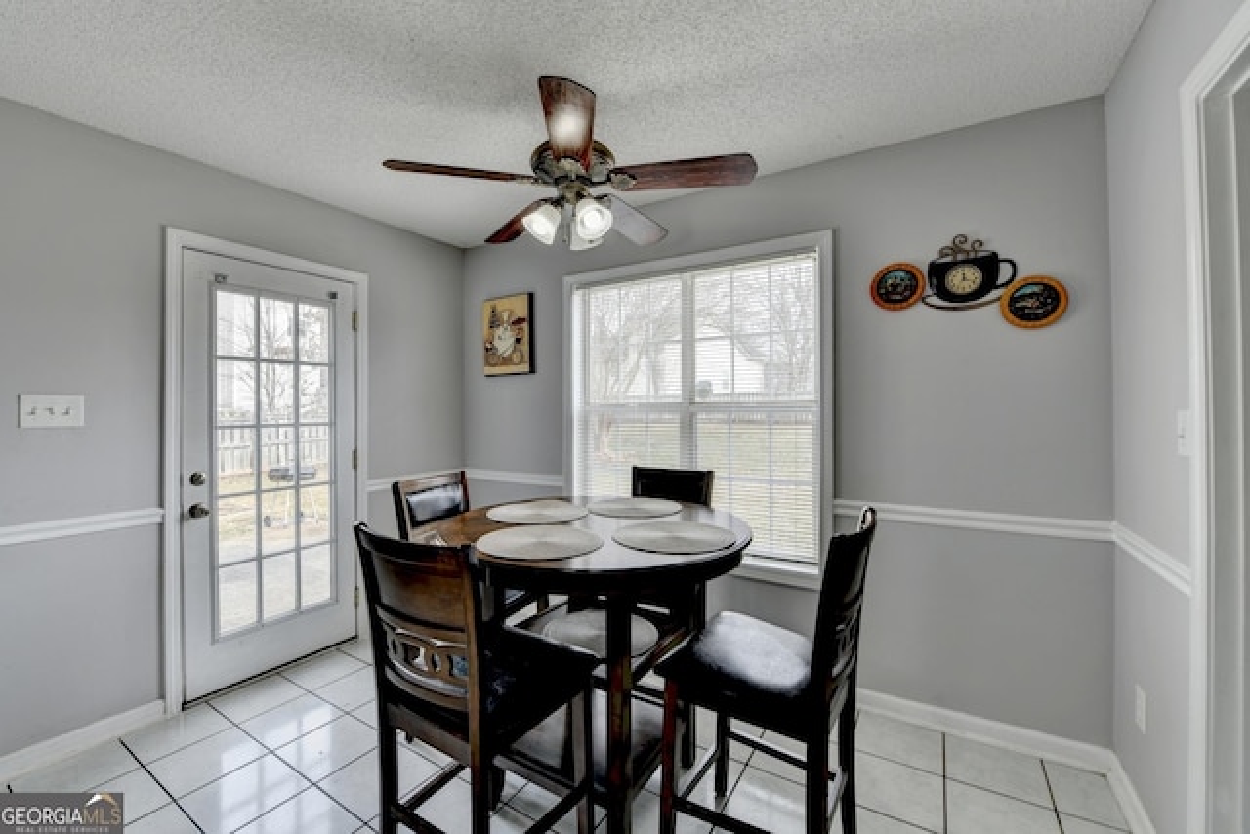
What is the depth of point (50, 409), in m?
2.102
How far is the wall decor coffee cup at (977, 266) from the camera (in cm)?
221.7
